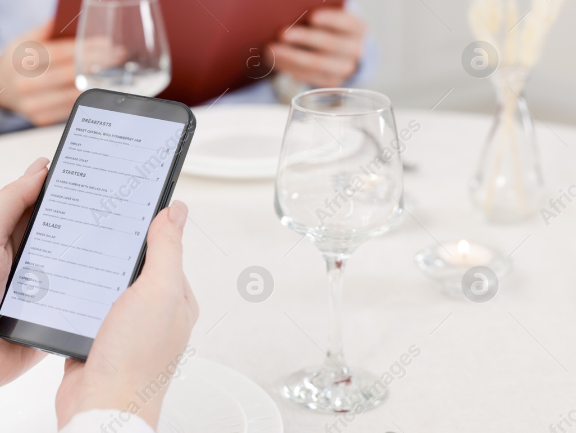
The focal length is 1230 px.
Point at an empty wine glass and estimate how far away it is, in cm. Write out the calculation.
Location: (339, 213)
Edge pixels: (334, 410), (342, 89)
Size in pixels = sqrt((342 - 334)^2 + (410 - 89)^2) = 321 px
Real size: about 19.6 cm
Distance from the camera = focal length * real size / size in pixels = 1230 * 19.6 / 321 = 75.1 cm
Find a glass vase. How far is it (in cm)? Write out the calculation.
Location: (508, 156)
Edge pixels: (507, 222), (514, 67)
Size in pixels = sqrt((514 - 507)^2 + (222 - 67)^2) = 155 px
Real size: about 12.0 cm
Distance from the camera = focal length * real size / size in pixels = 1230 * 12.0 / 155 = 95.2 cm
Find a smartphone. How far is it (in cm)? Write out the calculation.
Location: (94, 219)
Edge pixels: (31, 346), (150, 97)
Size in pixels = sqrt((150 - 31)^2 + (346 - 97)^2) = 276 px
Real size: about 16.8 cm
Distance from the camera = focal length * real size / size in pixels = 1230 * 16.8 / 276 = 74.9 cm
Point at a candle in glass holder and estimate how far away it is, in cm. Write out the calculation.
Location: (458, 263)
Edge pixels: (417, 266), (507, 258)
Size in pixels = sqrt((507 - 417)^2 + (266 - 258)^2) = 90 px
Real size: about 6.5 cm
Distance from the camera = focal length * real size / size in pixels = 1230 * 6.5 / 90 = 88.8 cm
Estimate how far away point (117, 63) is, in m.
1.12
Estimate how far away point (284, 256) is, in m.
0.92
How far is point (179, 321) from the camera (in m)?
0.70
